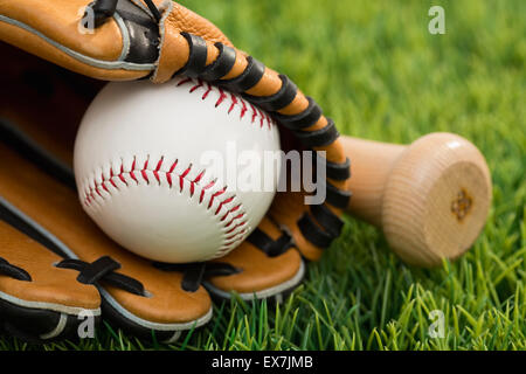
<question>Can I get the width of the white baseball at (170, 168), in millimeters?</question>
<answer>72 mm.</answer>
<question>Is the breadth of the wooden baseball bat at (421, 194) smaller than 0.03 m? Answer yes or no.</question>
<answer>No.</answer>
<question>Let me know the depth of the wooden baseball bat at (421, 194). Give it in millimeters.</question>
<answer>363 mm.</answer>
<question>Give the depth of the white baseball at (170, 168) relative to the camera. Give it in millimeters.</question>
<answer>323 mm.</answer>
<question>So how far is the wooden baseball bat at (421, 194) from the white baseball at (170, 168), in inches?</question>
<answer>4.0 in.</answer>
